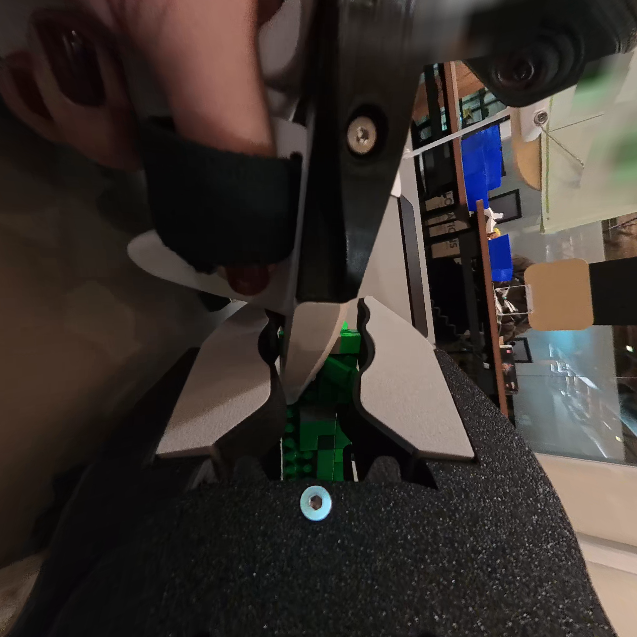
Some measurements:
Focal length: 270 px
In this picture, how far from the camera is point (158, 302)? Approximately 10.5 cm.
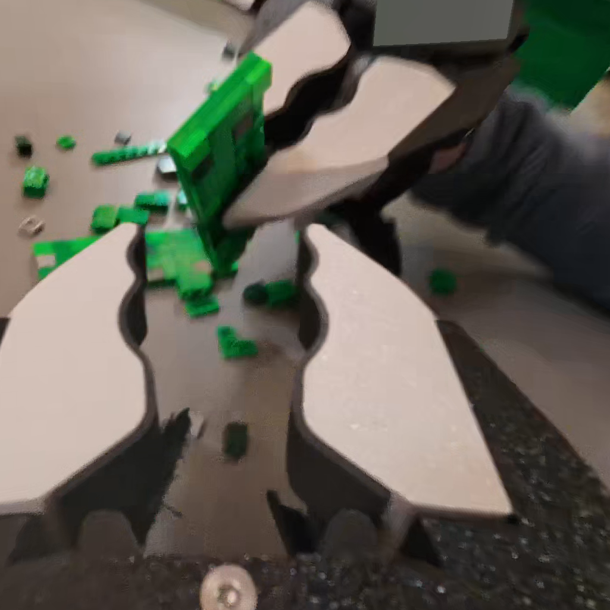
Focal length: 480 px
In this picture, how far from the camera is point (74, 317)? Approximately 8.7 cm.
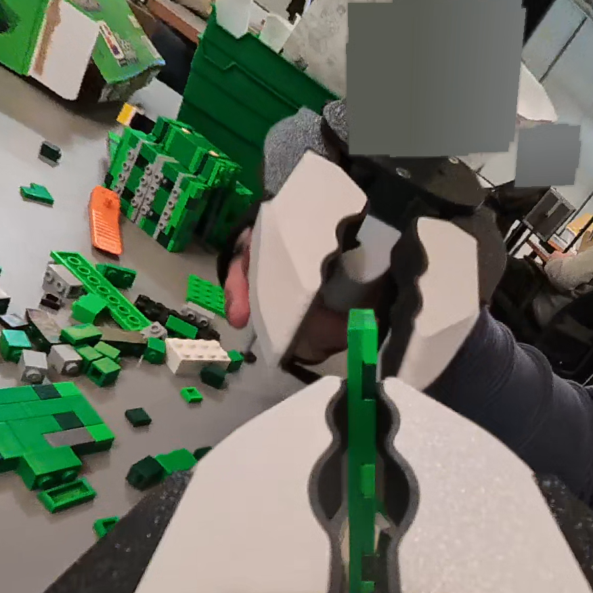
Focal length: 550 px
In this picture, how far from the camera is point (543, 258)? Approximately 371.5 cm.
